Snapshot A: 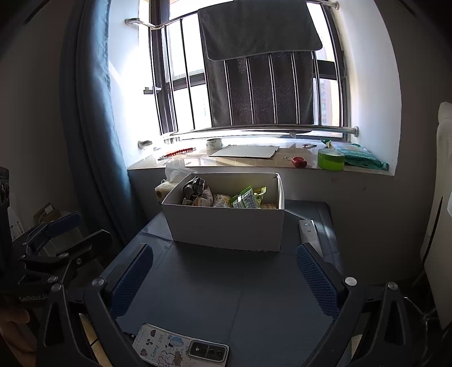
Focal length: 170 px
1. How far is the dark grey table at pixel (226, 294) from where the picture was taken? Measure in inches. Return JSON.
{"result_in": 11.7}
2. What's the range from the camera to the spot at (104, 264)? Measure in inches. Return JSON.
{"result_in": 34.0}
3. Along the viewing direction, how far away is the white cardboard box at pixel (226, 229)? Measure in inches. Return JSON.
{"result_in": 14.9}
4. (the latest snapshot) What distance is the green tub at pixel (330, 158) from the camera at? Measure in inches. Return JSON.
{"result_in": 18.2}
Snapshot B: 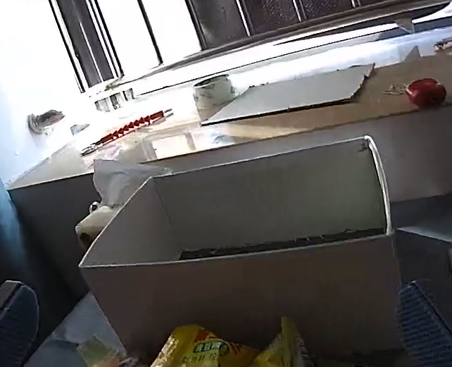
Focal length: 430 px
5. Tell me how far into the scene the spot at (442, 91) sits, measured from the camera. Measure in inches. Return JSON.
{"result_in": 18.2}
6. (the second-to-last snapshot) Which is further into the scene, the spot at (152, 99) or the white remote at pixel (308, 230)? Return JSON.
{"result": "spot at (152, 99)"}
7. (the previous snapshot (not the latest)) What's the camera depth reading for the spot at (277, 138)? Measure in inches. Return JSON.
{"result_in": 37.8}
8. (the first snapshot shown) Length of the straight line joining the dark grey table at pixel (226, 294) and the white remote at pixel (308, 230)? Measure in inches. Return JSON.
{"result_in": 10.1}
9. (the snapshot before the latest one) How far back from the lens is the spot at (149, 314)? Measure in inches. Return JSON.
{"result_in": 10.1}
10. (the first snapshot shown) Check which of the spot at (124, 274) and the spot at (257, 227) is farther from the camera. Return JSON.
{"result": "spot at (257, 227)"}
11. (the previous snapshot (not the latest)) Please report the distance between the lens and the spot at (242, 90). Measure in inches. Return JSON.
{"result_in": 32.9}
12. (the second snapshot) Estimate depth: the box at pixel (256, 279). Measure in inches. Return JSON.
{"result_in": 13.0}
